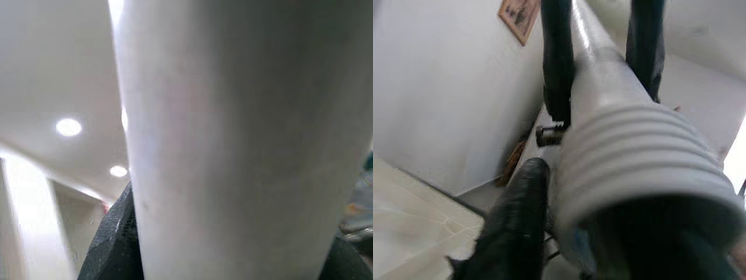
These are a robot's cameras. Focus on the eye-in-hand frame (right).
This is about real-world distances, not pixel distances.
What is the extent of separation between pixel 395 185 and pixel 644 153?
0.541 meters

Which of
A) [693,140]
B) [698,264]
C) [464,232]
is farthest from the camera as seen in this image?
[464,232]

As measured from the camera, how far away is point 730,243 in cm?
7.1

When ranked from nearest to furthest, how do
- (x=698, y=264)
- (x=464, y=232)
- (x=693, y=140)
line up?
(x=698, y=264) → (x=693, y=140) → (x=464, y=232)

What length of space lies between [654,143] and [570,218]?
0.101 feet

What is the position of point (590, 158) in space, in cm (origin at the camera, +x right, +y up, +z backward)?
(0.8, -0.6, -7.0)

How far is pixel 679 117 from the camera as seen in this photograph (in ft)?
0.256

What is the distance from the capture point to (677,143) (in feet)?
0.217

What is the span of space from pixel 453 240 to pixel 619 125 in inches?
16.07

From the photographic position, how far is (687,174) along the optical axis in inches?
2.32

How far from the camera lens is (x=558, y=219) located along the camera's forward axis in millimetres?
69

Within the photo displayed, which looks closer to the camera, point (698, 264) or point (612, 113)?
point (698, 264)

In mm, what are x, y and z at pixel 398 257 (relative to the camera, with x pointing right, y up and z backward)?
(-225, -163, -327)

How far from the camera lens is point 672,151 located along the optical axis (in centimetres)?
6.4

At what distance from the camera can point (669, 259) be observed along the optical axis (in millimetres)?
55

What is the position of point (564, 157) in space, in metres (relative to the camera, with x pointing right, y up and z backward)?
(0.001, -0.006, -0.080)

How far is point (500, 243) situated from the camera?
0.060 m

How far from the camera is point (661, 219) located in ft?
0.200

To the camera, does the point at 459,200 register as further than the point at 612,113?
Yes

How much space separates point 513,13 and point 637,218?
118.3cm
